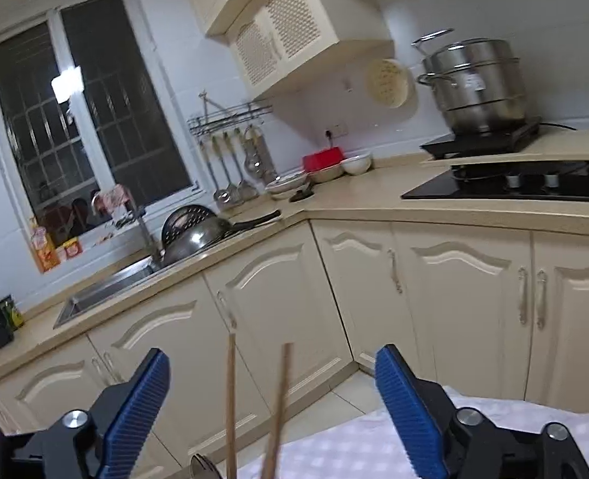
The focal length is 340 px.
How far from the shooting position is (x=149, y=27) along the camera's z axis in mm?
1385

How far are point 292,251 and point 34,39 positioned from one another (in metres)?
1.771

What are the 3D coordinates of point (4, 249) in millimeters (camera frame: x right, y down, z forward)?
(-1306, 16, 1103)

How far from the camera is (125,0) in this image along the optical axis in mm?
1347

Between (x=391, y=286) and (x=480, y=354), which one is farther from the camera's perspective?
(x=391, y=286)

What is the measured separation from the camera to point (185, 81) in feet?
4.972

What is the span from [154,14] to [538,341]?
207.2 centimetres

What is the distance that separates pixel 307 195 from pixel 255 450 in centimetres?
109.1

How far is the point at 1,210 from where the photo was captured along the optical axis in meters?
1.093

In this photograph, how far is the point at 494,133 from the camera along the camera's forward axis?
699mm

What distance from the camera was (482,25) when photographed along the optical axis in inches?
33.27

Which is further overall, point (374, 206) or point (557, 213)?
point (374, 206)

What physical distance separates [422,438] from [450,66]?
2.952ft

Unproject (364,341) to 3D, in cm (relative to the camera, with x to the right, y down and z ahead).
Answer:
(28.0, 39.7, 126.9)

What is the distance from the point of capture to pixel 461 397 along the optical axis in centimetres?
32.4

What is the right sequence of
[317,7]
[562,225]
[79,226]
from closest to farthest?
[562,225] < [317,7] < [79,226]

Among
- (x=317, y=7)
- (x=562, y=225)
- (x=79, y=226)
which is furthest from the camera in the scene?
(x=79, y=226)

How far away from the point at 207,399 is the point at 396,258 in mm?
800

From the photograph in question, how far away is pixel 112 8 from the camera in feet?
4.354

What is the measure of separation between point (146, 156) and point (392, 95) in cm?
119.2

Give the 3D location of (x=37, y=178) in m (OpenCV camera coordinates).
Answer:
(-1.220, -0.321, 1.251)

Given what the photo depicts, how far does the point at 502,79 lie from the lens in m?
0.661

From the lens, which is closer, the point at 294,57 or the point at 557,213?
the point at 557,213
